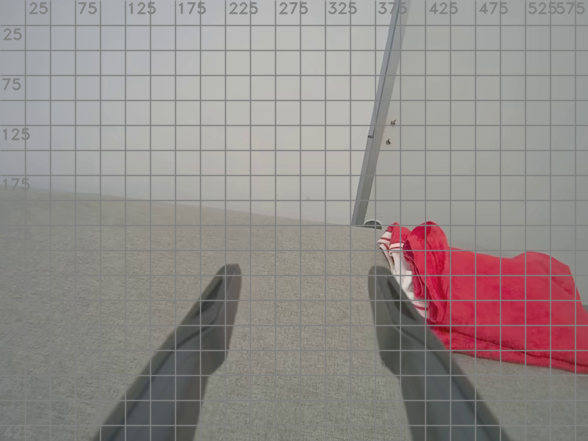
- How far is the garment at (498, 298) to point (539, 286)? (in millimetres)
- 50 millimeters
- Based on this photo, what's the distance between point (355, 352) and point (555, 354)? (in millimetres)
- 180 millimeters
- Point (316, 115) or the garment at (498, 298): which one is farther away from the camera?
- Point (316, 115)
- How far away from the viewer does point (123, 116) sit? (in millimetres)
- 557 millimeters
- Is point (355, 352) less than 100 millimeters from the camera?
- No
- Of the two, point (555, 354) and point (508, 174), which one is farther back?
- Point (508, 174)
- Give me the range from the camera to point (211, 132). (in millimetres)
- 566 millimeters
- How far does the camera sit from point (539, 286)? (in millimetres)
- 304 millimeters
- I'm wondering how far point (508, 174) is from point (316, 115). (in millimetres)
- 426 millimeters
